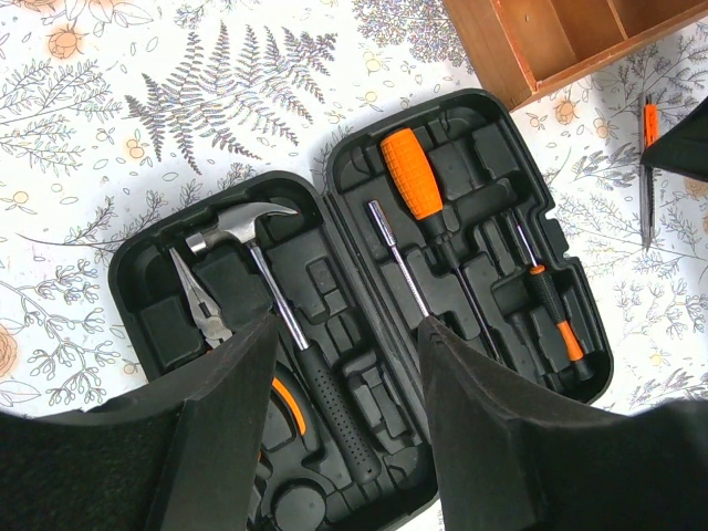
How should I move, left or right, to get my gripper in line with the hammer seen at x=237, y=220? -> Left.
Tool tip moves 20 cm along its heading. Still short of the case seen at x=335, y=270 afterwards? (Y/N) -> N.
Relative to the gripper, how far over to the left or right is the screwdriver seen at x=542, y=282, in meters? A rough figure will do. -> Right by 0.14 m.
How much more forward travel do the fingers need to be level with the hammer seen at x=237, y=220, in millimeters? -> 123 mm.
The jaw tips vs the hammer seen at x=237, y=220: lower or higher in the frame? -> Lower.
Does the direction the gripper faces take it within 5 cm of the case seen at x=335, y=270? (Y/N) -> N.
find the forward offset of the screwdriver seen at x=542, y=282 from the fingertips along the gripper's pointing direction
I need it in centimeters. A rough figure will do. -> 12 cm.
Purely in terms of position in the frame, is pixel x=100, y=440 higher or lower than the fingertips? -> Lower.
